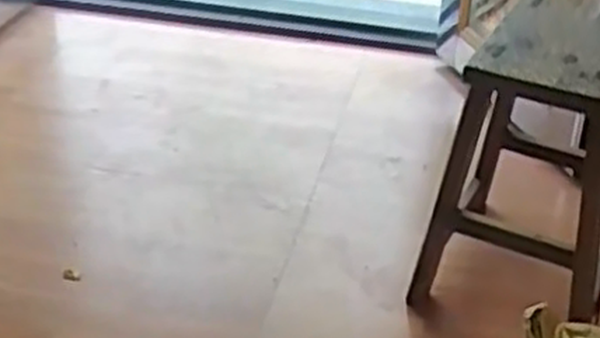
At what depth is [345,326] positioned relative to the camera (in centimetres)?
164.8

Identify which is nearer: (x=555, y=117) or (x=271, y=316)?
(x=271, y=316)

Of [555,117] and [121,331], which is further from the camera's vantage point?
[555,117]

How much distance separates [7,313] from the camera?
5.528 feet

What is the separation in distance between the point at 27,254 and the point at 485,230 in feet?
2.88

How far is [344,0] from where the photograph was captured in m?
2.77

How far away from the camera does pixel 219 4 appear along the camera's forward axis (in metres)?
2.75

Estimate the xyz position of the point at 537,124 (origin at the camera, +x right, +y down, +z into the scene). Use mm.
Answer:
(502, -94, 1905)

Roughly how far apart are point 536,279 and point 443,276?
0.601ft

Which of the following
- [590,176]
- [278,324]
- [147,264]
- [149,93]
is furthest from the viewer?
[149,93]

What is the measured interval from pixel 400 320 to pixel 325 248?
23.9cm

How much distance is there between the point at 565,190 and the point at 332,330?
648mm

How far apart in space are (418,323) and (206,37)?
3.951ft

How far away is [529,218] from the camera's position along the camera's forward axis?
200.7cm

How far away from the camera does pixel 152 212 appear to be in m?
1.88

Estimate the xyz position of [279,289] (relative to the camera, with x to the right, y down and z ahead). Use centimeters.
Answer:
(-3.6, 22.2, 170.7)

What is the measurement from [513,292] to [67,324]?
84.6 centimetres

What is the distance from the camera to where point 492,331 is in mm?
1582

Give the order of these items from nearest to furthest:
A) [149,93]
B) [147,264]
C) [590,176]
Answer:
1. [590,176]
2. [147,264]
3. [149,93]

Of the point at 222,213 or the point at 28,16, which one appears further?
the point at 28,16

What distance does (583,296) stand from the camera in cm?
159.3

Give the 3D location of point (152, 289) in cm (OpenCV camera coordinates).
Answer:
(-27.1, 22.2, 172.6)

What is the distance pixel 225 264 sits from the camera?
1770 millimetres
